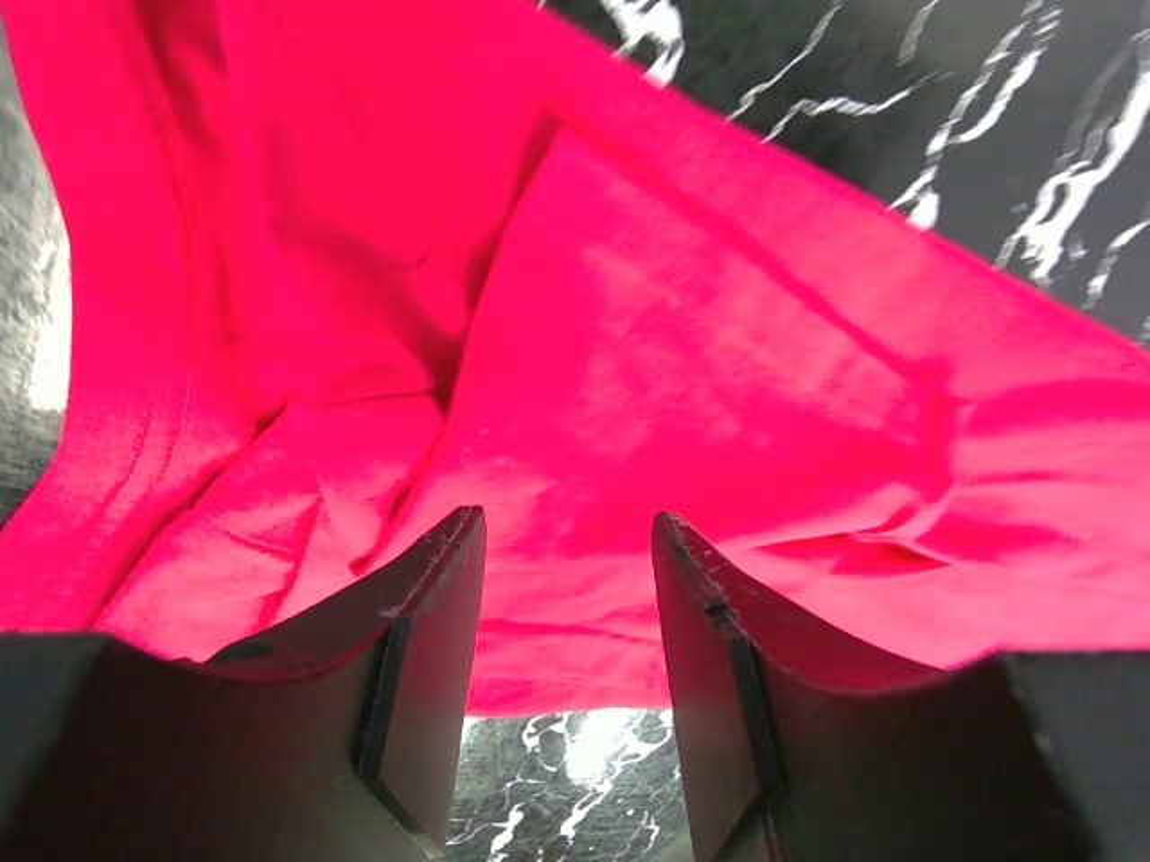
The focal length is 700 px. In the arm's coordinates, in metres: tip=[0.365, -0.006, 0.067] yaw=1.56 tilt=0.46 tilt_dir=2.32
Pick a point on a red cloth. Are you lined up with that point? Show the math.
Red cloth: at (414, 264)
Spot straight below the gripper: (518, 436)
Offset right in the image ≈ -0.022 m
Offset up in the image ≈ 0.047 m
Image right, in the arm's axes = (cos(yaw), sin(yaw)) = (cos(1.56), sin(1.56)) = (0.011, 1.000)
Image up, in the arm's axes = (-sin(yaw), cos(yaw)) = (-1.000, 0.011)
Move = offset right × image right + offset up × image up = -0.022 × (0.011, 1.000) + 0.047 × (-1.000, 0.011) = (-0.047, -0.021) m
Goal = tip + move = (0.365, -0.006) + (-0.047, -0.021) = (0.318, -0.027) m
Length of the move = √((-0.047)² + (-0.021)²) = 0.051 m
Lined up (within 0.02 m)? 0.051 ≥ 0.02, so no
